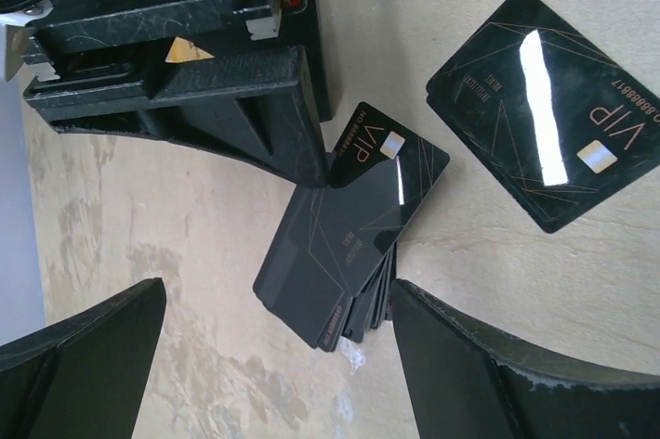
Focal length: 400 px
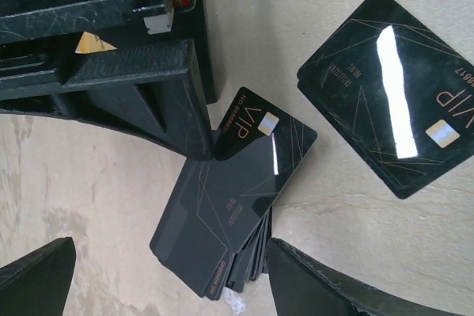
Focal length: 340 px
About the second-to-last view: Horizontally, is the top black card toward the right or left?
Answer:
right
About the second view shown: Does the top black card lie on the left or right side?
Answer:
right
